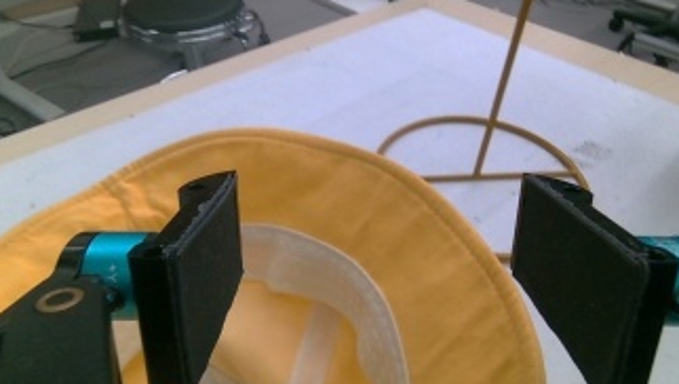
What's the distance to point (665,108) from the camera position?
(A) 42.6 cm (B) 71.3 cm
A
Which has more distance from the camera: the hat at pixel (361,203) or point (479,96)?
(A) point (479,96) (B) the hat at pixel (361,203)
A
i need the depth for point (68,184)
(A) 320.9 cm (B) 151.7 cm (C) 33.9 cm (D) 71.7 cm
C
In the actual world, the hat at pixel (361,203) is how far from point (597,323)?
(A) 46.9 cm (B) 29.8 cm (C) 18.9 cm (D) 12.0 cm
D
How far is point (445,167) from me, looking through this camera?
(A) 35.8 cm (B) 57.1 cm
A
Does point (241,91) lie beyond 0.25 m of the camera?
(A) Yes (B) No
A
